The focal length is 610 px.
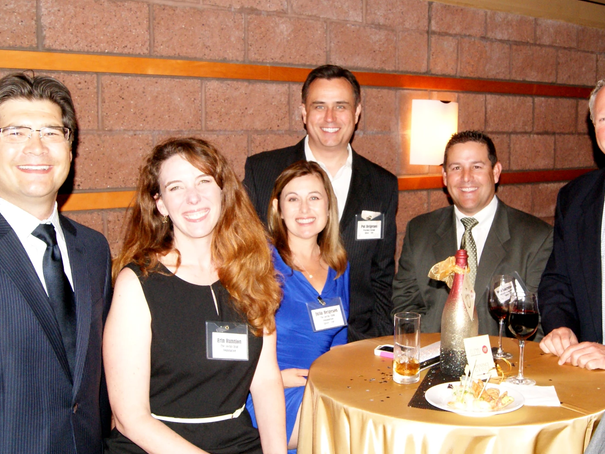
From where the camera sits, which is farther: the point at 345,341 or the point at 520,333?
the point at 345,341

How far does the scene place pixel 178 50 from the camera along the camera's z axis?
3.32 m

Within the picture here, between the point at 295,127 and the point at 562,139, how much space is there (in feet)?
8.67

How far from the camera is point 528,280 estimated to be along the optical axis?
299cm

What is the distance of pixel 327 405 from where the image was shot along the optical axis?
188 cm

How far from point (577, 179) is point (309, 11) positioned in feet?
6.33

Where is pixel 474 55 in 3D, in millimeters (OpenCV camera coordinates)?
(1285, -1285, 4457)

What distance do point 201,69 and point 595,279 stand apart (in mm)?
2265

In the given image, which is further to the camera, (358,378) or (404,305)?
(404,305)

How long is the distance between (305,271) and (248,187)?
0.68 meters

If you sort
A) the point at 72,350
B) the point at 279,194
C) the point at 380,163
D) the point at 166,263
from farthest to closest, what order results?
the point at 380,163 → the point at 279,194 → the point at 166,263 → the point at 72,350

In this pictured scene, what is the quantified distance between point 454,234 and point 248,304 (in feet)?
4.53

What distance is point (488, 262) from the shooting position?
9.89 feet

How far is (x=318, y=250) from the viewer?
2.90 metres

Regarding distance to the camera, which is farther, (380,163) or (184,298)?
(380,163)

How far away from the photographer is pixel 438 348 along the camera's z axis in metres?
2.27

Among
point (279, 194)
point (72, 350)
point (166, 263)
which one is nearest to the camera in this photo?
point (72, 350)

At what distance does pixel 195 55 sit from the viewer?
3373mm

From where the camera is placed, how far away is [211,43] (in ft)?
11.2

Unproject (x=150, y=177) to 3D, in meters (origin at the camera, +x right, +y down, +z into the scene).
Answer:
(-0.53, -0.18, 2.23)

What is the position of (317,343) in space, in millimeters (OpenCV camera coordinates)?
(70, 500, 2668)

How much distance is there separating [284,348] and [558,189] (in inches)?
136

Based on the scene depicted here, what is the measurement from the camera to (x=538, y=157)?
4929 mm
